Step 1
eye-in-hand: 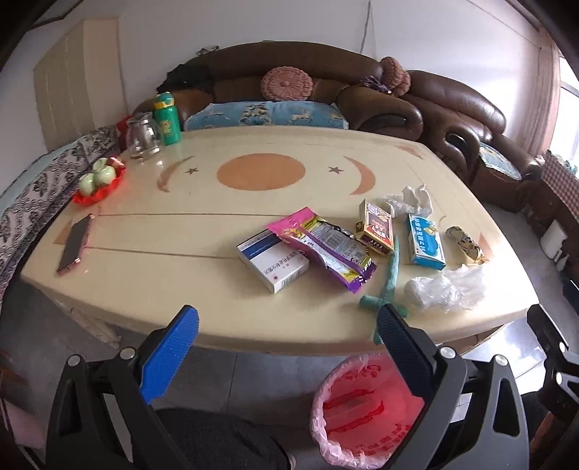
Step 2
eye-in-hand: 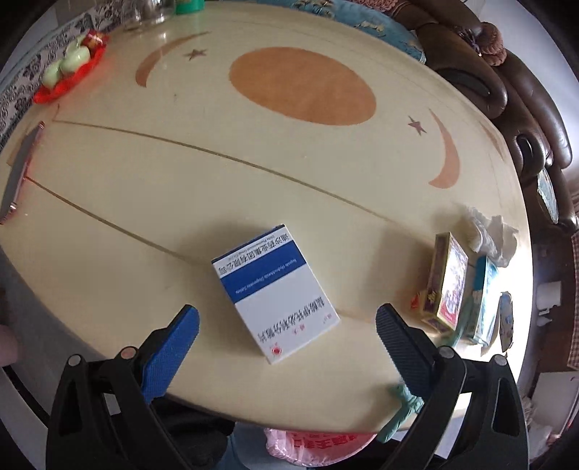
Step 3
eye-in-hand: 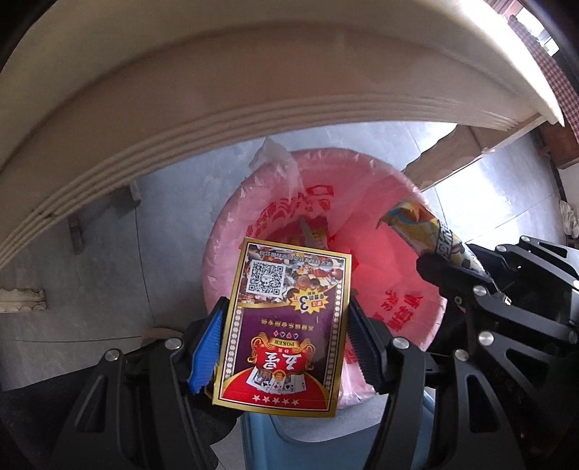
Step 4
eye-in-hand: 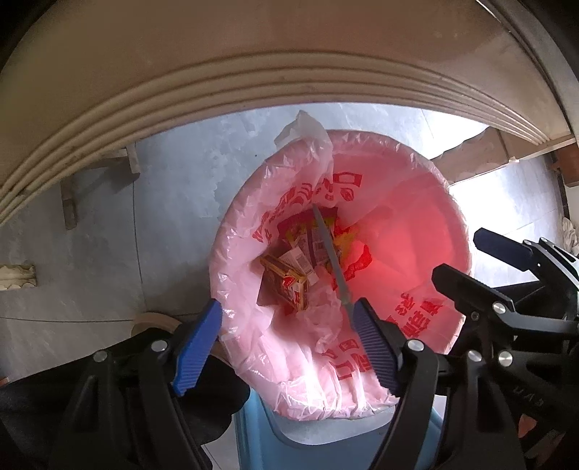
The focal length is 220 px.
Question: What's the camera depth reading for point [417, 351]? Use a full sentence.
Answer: From the look of it, point [417, 351] is 6.6cm from the camera.

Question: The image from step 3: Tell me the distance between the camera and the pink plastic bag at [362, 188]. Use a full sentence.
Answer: The z-distance from the camera to the pink plastic bag at [362, 188] is 25.1cm.

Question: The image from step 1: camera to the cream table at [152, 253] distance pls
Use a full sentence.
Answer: The distance between the lens and the cream table at [152, 253] is 32.6cm.

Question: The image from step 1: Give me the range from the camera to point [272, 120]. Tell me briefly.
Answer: The distance from the camera to point [272, 120] is 109.3cm.

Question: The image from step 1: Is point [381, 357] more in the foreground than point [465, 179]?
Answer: Yes

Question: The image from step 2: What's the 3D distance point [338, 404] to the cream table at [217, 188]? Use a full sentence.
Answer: distance from point [338, 404] to the cream table at [217, 188] is roughly 22.5cm

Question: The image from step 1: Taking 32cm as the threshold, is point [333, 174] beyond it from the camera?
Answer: Yes

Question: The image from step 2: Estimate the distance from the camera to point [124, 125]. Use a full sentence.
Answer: Relative to the camera, point [124, 125] sits at a depth of 18.4cm.

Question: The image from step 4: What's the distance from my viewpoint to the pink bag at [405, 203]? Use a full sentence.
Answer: From the lens, the pink bag at [405, 203] is about 23.1cm away.

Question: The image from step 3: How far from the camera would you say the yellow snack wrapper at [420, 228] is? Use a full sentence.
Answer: Measured from the camera, the yellow snack wrapper at [420, 228] is 11.4cm away.

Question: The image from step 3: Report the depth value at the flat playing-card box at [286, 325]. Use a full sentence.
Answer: From the lens, the flat playing-card box at [286, 325] is about 10.0cm away.

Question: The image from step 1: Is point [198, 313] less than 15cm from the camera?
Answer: No

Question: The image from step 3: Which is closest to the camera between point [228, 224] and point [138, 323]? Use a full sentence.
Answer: Looking at point [228, 224] and point [138, 323], the camera sits closer to point [228, 224].

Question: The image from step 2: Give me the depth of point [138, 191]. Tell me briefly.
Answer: The range from the camera to point [138, 191] is 17.2cm.

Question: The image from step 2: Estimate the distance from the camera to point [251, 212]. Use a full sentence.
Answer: From the look of it, point [251, 212] is 18.7cm from the camera.

